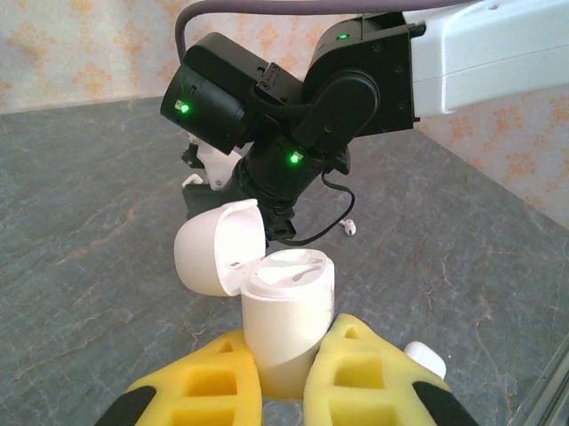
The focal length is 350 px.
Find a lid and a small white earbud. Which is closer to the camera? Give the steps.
Lid: at (218, 246), depth ≈ 7.5 cm
Small white earbud: at (348, 224), depth ≈ 48.6 cm
Comparison: 7.5 < 48.6
Closer to the camera: lid
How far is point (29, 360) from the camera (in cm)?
29.6
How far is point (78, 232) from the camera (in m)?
0.399
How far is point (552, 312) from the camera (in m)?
0.469
